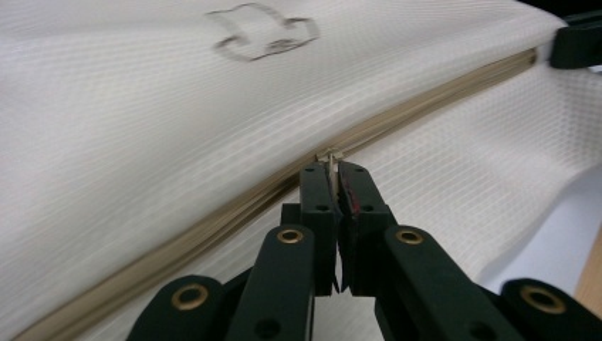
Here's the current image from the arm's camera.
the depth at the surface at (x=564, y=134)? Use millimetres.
About 189 millimetres
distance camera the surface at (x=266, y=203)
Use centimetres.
About 10.2 centimetres
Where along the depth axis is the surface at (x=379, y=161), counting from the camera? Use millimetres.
About 130 millimetres
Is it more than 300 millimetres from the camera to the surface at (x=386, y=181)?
No
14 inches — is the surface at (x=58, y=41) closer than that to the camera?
Yes
